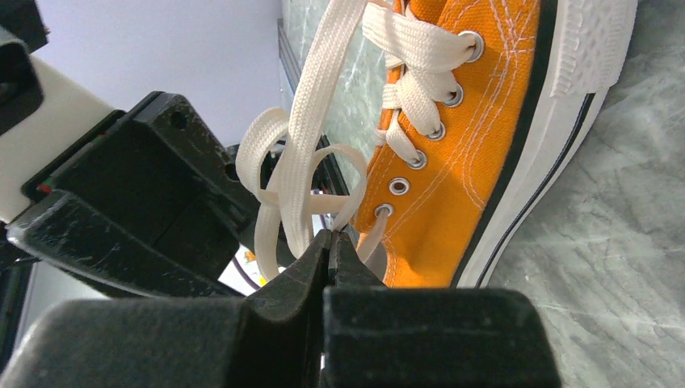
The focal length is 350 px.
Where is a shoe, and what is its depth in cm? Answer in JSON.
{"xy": [505, 66], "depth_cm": 10.3}
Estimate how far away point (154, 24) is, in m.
0.554
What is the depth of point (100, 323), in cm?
3.2
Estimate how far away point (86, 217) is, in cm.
12.4
